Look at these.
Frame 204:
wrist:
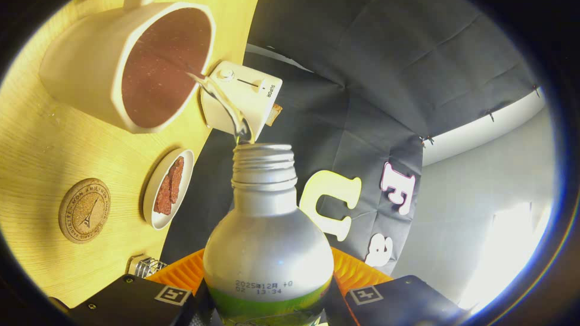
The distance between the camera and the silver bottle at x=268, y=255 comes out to 7.0 cm.
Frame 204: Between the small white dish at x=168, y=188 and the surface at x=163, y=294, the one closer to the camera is the surface at x=163, y=294.
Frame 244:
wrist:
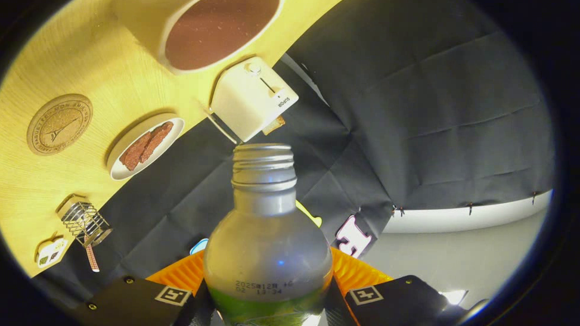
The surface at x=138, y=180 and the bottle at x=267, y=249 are 61.8 cm apart.
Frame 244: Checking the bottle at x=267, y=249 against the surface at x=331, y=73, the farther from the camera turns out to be the surface at x=331, y=73.
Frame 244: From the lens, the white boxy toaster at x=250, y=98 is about 36.0 cm away.
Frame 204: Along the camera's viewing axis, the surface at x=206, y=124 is 49.2 cm out.
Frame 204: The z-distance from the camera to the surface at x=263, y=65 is 80.9 cm.
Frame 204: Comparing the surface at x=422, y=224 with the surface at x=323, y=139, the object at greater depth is the surface at x=422, y=224.
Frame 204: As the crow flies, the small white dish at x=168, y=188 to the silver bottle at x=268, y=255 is 31.2 cm.
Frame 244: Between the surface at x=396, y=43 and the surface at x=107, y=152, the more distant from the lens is the surface at x=396, y=43.
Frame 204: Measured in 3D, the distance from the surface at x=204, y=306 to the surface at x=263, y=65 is 96.5 cm.
